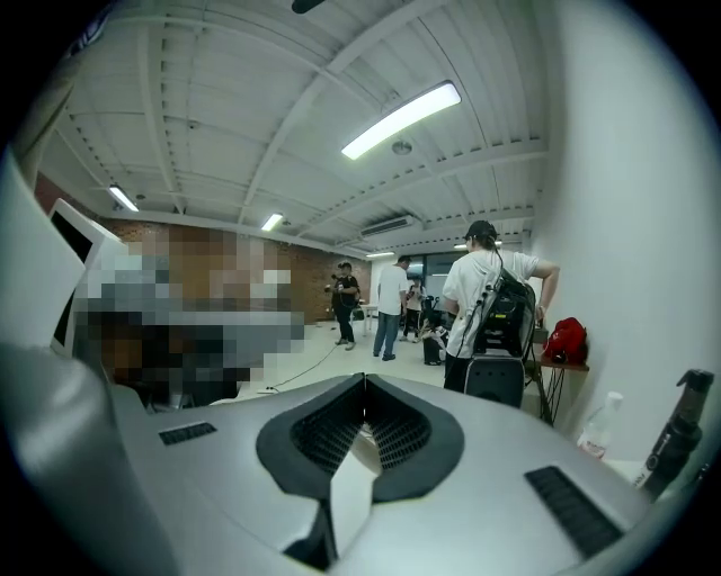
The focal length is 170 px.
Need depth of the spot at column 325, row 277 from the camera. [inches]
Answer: 198.5 in.
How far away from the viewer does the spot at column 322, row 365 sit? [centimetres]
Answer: Somewhere near 238.7 cm.
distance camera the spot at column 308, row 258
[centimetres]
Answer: Around 470.9 cm.
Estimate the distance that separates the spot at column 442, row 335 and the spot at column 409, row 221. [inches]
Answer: My estimate is 88.0 in.
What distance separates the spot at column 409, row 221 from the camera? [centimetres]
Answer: The camera is 316.7 cm from the spot at column 409, row 221.
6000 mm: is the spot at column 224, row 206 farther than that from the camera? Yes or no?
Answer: No
